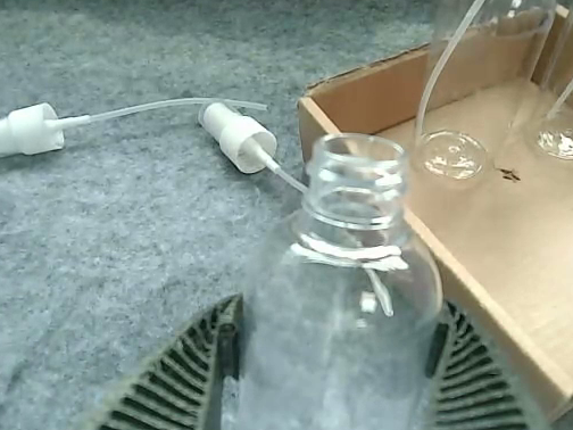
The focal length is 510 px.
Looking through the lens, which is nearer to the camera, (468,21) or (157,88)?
(468,21)

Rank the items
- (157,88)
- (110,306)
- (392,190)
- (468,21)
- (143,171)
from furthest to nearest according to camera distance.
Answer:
(157,88)
(143,171)
(110,306)
(468,21)
(392,190)

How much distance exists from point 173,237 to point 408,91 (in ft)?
0.44

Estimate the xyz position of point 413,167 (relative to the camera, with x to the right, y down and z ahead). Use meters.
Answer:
(0.062, -0.023, 0.248)

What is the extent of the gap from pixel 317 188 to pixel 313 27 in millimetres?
256

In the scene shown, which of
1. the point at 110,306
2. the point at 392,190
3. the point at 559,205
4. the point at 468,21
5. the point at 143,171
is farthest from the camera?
the point at 143,171

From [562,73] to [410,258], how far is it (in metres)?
0.17

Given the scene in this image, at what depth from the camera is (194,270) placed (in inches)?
8.56

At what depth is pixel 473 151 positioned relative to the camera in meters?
0.23

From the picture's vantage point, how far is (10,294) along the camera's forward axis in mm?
216

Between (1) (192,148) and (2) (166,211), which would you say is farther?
(1) (192,148)

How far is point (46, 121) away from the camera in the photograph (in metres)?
0.26

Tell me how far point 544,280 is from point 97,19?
1.005ft

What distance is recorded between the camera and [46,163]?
0.858 ft

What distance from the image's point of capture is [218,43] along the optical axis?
32.1cm

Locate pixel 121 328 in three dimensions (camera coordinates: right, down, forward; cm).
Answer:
(-6.4, 4.4, 20.3)

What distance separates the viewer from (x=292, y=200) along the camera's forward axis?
0.24 m

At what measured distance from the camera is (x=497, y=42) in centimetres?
18.5

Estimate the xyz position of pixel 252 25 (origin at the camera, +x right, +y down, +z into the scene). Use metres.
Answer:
(-0.021, -0.122, 0.332)

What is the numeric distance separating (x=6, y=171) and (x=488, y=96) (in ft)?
0.74

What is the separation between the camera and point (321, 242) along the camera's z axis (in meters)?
0.10

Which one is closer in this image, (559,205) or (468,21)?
(468,21)

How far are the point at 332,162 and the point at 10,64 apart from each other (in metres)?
0.29
